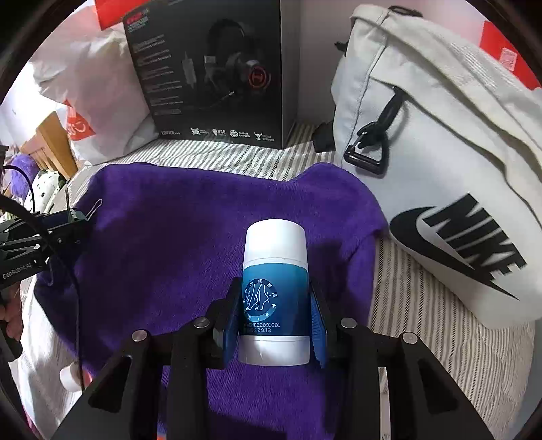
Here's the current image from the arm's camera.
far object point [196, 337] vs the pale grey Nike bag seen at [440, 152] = The pale grey Nike bag seen at [440, 152].
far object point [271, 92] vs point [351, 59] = Point [271, 92].
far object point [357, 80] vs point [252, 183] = Point [252, 183].
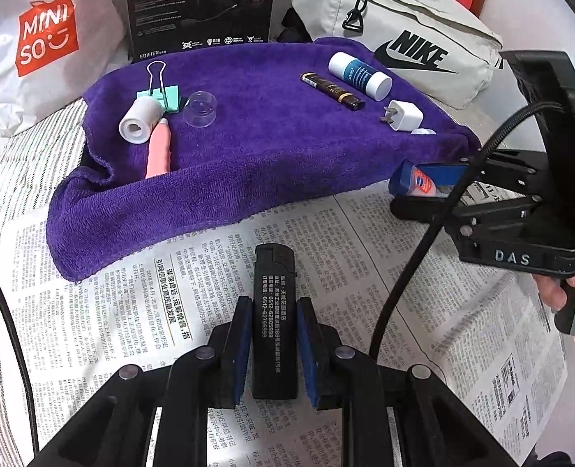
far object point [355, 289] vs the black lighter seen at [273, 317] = Point [355, 289].
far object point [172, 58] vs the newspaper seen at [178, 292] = Point [172, 58].
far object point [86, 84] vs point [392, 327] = Point [86, 84].
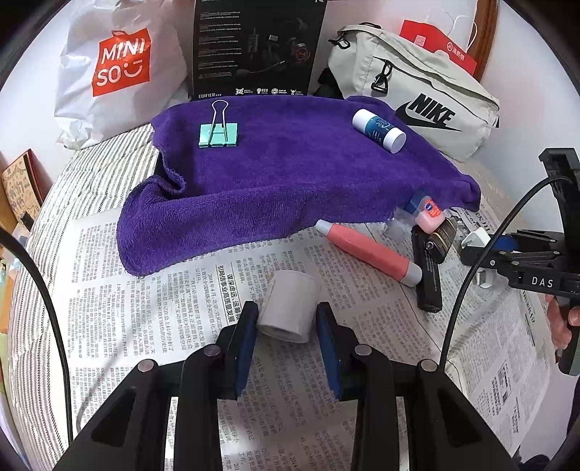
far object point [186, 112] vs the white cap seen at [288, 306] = Point [186, 112].
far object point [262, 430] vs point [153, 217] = Point [153, 217].
